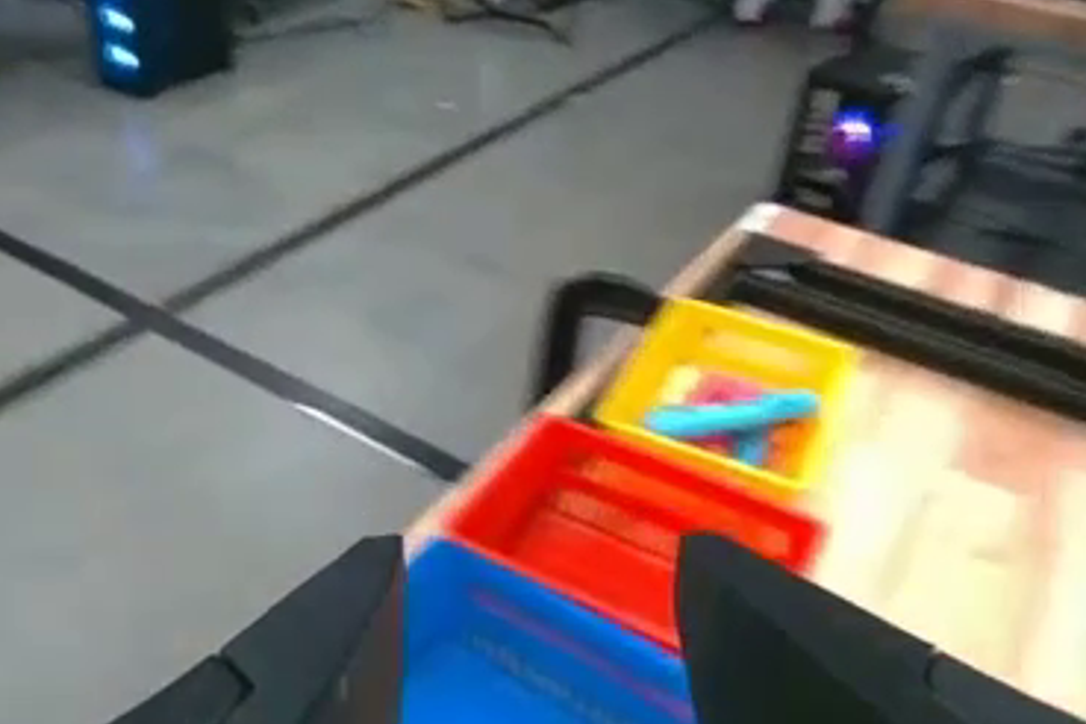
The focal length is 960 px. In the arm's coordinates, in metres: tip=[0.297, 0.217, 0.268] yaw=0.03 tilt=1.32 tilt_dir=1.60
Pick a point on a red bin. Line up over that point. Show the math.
Red bin: pixel (610, 513)
Where the gripper would land: below the image
Error right in the image ≈ 0.070 m
Error up in the image ≈ 0.314 m
Image right, in the arm's axes = (cos(yaw), sin(yaw)) = (cos(0.03), sin(0.03)) = (1.000, 0.030)
Image up, in the arm's axes = (-sin(yaw), cos(yaw)) = (-0.030, 1.000)
Move = error right × image right + error up × image up = 0.070 × (1.000, 0.030) + 0.314 × (-0.030, 1.000) = (0.061, 0.316) m
Target = tip + move = (0.297, 0.217) + (0.061, 0.316) = (0.358, 0.533) m
Distance to move = √(0.061² + 0.316²) = 0.322 m
Lined up to begin with (within 0.02 m)? 0.322 ≥ 0.02, so no
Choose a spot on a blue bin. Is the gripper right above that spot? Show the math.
Blue bin: pixel (543, 716)
Where the gripper would land: below the image
Error right in the image ≈ 0.028 m
Error up in the image ≈ 0.193 m
Image right, in the arm's axes = (cos(yaw), sin(yaw)) = (cos(0.03), sin(0.03)) = (1.000, 0.030)
Image up, in the arm's axes = (-sin(yaw), cos(yaw)) = (-0.030, 1.000)
Move = error right × image right + error up × image up = 0.028 × (1.000, 0.030) + 0.193 × (-0.030, 1.000) = (0.022, 0.194) m
Target = tip + move = (0.297, 0.217) + (0.022, 0.194) = (0.319, 0.411) m
Distance to move = √(0.022² + 0.194²) = 0.195 m
Lined up (within 0.02 m)? 0.195 ≥ 0.02, so no
